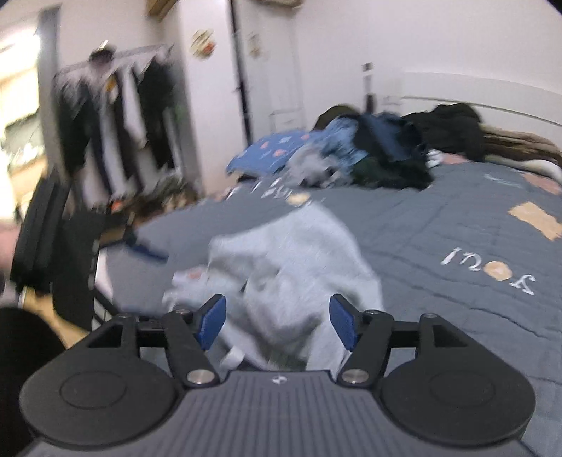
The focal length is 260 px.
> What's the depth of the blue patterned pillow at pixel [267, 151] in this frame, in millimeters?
Approximately 1326 millimeters.
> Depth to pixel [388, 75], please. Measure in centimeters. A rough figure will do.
It's roughly 166 centimeters from the lens.
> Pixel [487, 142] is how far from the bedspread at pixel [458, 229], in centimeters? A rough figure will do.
~91 centimeters
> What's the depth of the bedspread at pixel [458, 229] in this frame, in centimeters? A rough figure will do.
Roughly 52 centimeters from the viewpoint.
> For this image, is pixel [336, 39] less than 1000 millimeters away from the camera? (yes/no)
no
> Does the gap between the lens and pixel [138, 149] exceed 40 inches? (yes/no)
yes
